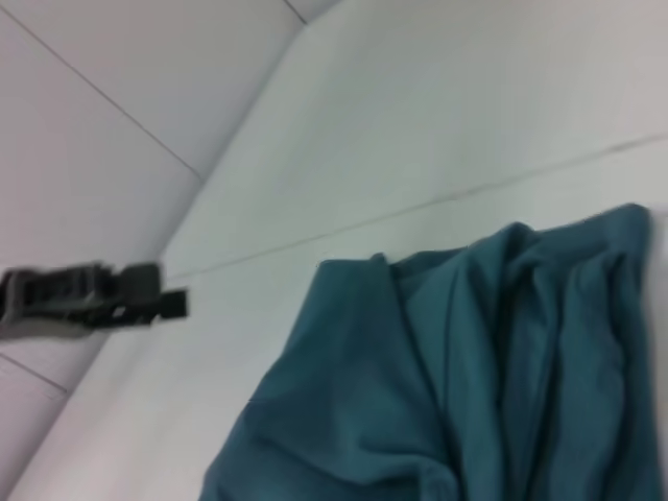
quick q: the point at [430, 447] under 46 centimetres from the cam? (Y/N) Y
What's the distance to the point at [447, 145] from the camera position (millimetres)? ~548 millimetres
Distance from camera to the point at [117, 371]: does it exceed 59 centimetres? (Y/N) Y
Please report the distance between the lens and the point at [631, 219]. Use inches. ~14.0 inches
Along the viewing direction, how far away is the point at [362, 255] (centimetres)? ~53.5 centimetres
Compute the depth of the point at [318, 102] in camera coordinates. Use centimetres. ~86.2 centimetres
